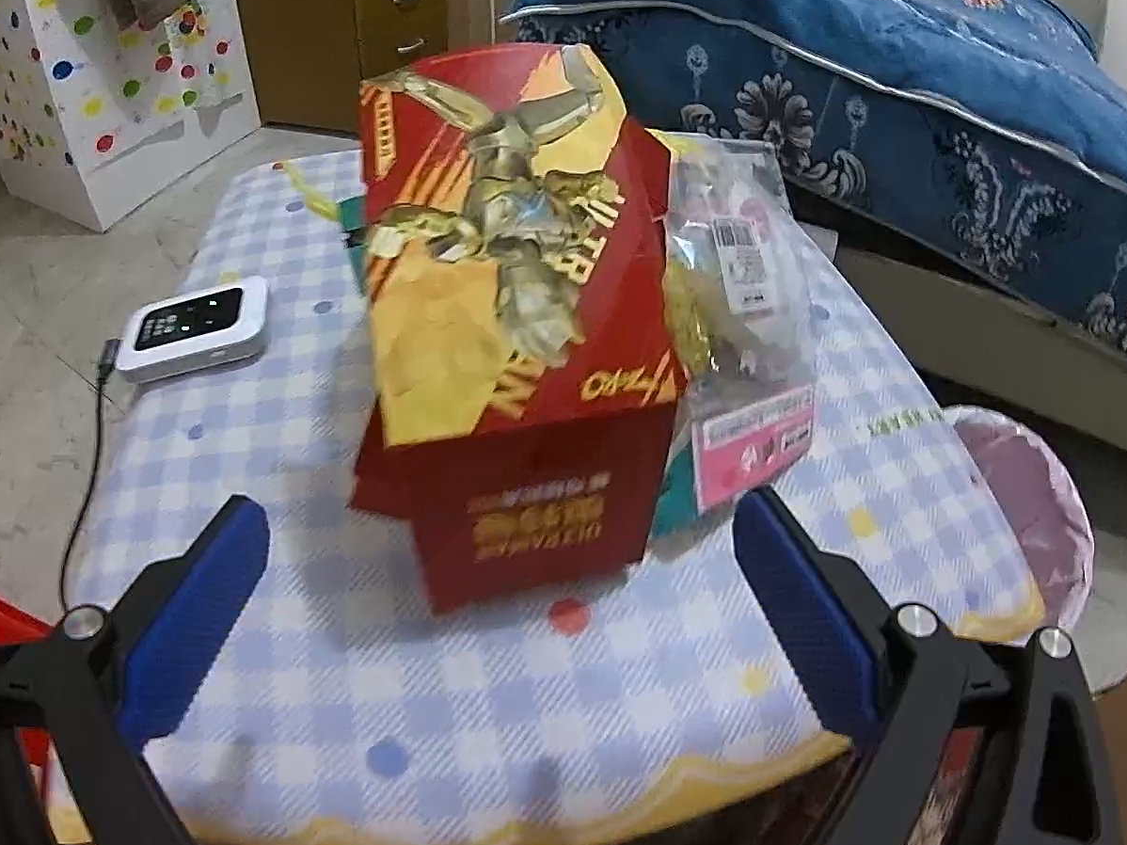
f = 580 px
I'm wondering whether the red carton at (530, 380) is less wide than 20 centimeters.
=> Yes
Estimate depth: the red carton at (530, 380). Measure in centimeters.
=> 15.2 centimeters
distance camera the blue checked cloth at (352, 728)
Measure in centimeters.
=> 16.5 centimeters
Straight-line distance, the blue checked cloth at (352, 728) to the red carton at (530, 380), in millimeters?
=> 139 millimeters
